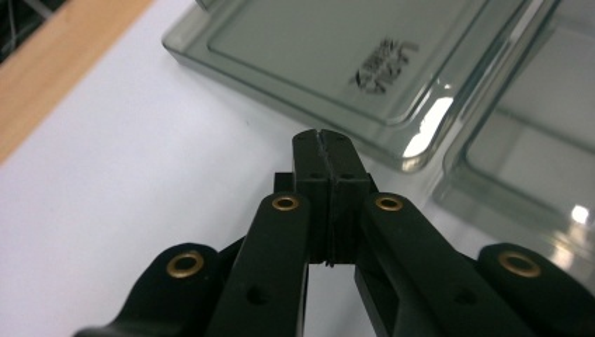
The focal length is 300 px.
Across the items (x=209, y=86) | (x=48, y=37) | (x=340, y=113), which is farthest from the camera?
(x=48, y=37)

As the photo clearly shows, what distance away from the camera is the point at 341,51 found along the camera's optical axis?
0.138m

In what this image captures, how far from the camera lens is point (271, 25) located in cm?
15.1

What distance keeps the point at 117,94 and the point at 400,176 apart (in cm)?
14.6

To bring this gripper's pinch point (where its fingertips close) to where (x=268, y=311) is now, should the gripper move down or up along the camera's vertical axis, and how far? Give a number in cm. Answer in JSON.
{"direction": "down", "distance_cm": 1.7}

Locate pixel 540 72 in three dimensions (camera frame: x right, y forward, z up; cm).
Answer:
(9.7, 11.9, 3.8)

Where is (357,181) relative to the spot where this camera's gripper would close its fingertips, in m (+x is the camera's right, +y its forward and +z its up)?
(0.006, -0.027, 0.003)

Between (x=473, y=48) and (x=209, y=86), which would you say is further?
(x=209, y=86)

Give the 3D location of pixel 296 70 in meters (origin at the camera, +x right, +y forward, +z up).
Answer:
(0.000, 0.138, 0.044)

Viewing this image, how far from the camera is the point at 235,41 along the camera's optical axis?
149 mm

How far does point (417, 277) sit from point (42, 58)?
0.268m

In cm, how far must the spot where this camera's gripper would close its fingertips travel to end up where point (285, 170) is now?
1.8

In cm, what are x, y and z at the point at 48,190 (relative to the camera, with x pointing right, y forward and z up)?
(-11.9, 14.5, -1.1)

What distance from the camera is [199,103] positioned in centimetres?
14.6

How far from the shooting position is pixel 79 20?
0.707 feet

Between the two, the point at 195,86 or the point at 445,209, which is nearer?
the point at 445,209

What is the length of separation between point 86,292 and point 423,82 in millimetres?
163

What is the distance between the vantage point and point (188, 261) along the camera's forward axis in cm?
6.3

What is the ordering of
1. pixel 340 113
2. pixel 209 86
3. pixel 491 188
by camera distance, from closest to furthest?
pixel 491 188 → pixel 340 113 → pixel 209 86

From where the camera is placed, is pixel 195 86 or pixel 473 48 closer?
pixel 473 48

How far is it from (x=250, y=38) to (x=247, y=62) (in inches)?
0.58

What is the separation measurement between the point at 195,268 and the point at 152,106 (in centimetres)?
11.6

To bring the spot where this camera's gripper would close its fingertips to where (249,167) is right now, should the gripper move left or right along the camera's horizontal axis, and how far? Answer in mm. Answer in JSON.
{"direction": "left", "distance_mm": 31}

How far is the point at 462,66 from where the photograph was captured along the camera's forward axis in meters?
0.124

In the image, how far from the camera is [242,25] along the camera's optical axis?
153 millimetres

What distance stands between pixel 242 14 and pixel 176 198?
0.099 metres

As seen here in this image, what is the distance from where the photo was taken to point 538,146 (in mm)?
110
